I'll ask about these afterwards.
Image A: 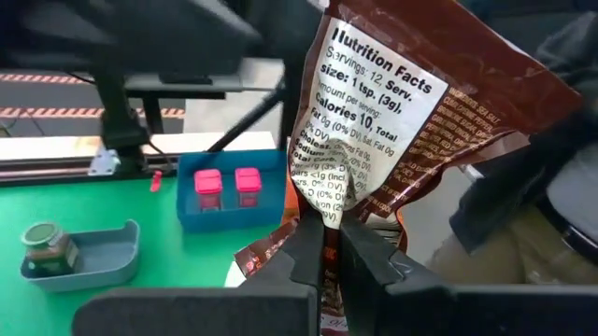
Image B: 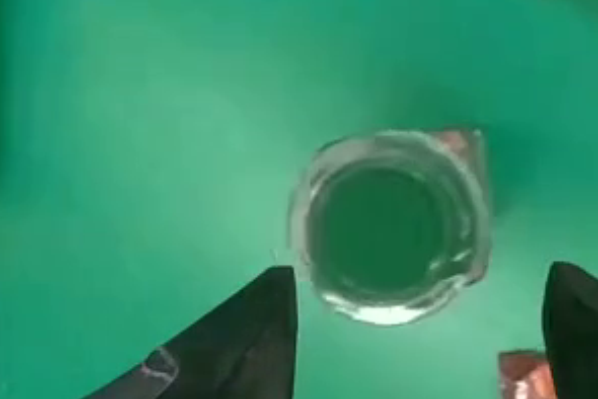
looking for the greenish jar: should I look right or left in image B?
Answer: Right.
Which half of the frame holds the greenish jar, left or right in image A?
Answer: Left.
